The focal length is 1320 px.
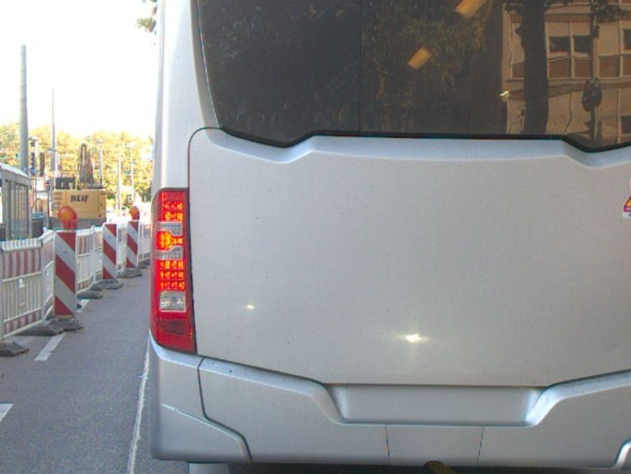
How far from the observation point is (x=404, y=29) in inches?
224

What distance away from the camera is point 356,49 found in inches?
225

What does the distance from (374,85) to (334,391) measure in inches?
50.1

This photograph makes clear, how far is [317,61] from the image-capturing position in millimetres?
5680

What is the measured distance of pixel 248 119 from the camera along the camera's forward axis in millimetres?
5727

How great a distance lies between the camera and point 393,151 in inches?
224

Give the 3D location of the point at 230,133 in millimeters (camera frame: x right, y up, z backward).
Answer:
(-362, 423, -5671)

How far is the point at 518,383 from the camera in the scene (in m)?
5.77

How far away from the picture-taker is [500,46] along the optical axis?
5.67 meters

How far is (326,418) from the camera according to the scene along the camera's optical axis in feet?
18.8

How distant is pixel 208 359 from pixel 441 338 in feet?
3.32

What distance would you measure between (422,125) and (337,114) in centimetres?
37

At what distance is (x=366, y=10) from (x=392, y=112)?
44cm

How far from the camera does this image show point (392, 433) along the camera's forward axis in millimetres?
5736

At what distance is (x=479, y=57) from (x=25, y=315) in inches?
393

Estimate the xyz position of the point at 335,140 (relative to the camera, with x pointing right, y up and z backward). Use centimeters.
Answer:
(9, 40, -573)

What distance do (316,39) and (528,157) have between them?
103cm

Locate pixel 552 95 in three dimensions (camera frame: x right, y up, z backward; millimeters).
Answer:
(1019, 579, -5696)
